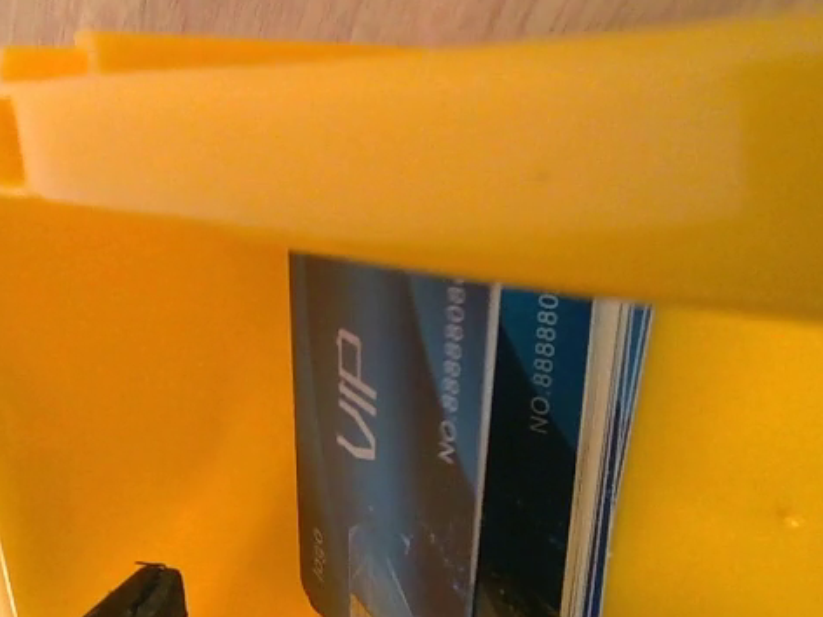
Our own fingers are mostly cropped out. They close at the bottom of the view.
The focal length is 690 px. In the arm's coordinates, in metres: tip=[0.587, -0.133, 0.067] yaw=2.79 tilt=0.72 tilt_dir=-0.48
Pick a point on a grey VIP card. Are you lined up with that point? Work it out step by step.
Grey VIP card: at (377, 525)
Where the gripper would land if lowered vertically: (375, 562)
Offset right in the picture ≈ 0.000 m
Offset up in the picture ≈ 0.006 m
Picture right, in the arm's axes = (cos(yaw), sin(yaw)) = (cos(2.79), sin(2.79)) = (-0.939, 0.344)
Picture up, in the arm's axes = (-sin(yaw), cos(yaw)) = (-0.344, -0.939)
Move = offset right × picture right + offset up × picture up = 0.000 × (-0.939, 0.344) + 0.006 × (-0.344, -0.939) = (-0.002, -0.006) m
New position = tip + move = (0.587, -0.133) + (-0.002, -0.006) = (0.585, -0.139) m
Distance to move = √((-0.002)² + (-0.006)²) = 0.006 m
Lined up (within 0.02 m)? 0.006 < 0.02, so yes
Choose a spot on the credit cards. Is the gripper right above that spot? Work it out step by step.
Credit cards: at (394, 473)
Where the gripper would land if lowered vertically: (375, 562)
Offset right in the picture ≈ 0.004 m
Offset up in the picture ≈ 0.018 m
Picture right, in the arm's axes = (cos(yaw), sin(yaw)) = (cos(2.79), sin(2.79)) = (-0.939, 0.344)
Picture up, in the arm's axes = (-sin(yaw), cos(yaw)) = (-0.344, -0.939)
Move = offset right × picture right + offset up × picture up = 0.004 × (-0.939, 0.344) + 0.018 × (-0.344, -0.939) = (-0.010, -0.016) m
New position = tip + move = (0.587, -0.133) + (-0.010, -0.016) = (0.577, -0.149) m
Distance to move = √((-0.010)² + (-0.016)²) = 0.019 m
Lined up (within 0.02 m)? 0.019 < 0.02, so yes
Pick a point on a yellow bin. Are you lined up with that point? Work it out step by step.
Yellow bin: at (117, 401)
Where the gripper would land if lowered vertically: (375, 562)
Offset right in the picture ≈ -0.025 m
Offset up in the picture ≈ 0.028 m
Picture right, in the arm's axes = (cos(yaw), sin(yaw)) = (cos(2.79), sin(2.79)) = (-0.939, 0.344)
Picture up, in the arm's axes = (-sin(yaw), cos(yaw)) = (-0.344, -0.939)
Move = offset right × picture right + offset up × picture up = -0.025 × (-0.939, 0.344) + 0.028 × (-0.344, -0.939) = (0.014, -0.035) m
New position = tip + move = (0.587, -0.133) + (0.014, -0.035) = (0.601, -0.168) m
Distance to move = √(0.014² + (-0.035)²) = 0.038 m
Lined up (within 0.02 m)? 0.038 ≥ 0.02, so no
